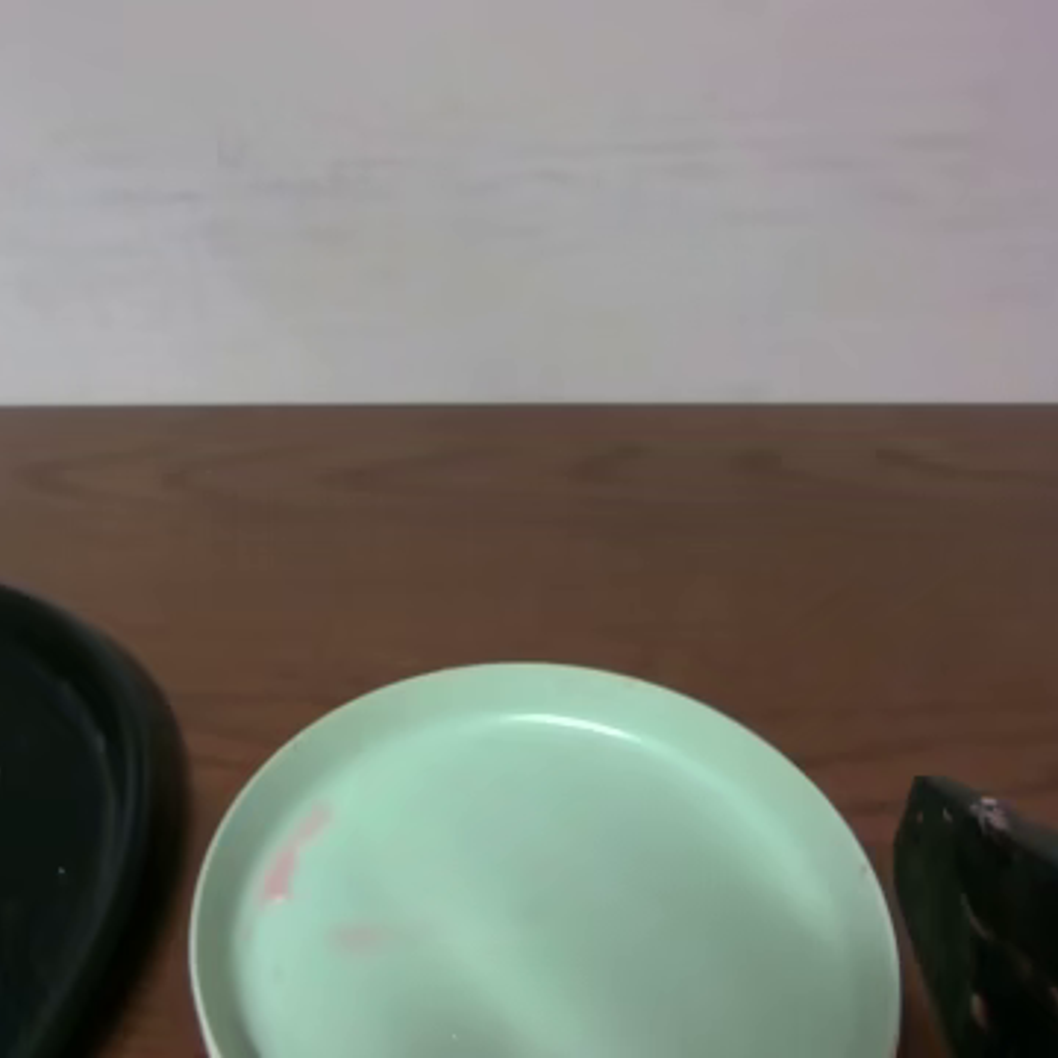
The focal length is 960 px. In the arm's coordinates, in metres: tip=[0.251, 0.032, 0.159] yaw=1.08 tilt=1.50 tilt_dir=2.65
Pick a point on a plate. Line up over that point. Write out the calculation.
Plate: pixel (533, 868)
Where the gripper would land: below the picture
Offset right in the picture ≈ 0.029 m
Offset up in the picture ≈ 0.140 m
Picture right, in the arm's axes = (cos(yaw), sin(yaw)) = (cos(1.08), sin(1.08)) = (0.471, 0.882)
Picture up, in the arm's axes = (-sin(yaw), cos(yaw)) = (-0.882, 0.471)
Move = offset right × picture right + offset up × picture up = 0.029 × (0.471, 0.882) + 0.140 × (-0.882, 0.471) = (-0.110, 0.092) m
Goal = tip + move = (0.251, 0.032) + (-0.110, 0.092) = (0.141, 0.124) m
Length of the move = √((-0.110)² + 0.092²) = 0.143 m
Lined up already (within 0.02 m)? 0.143 ≥ 0.02, so no
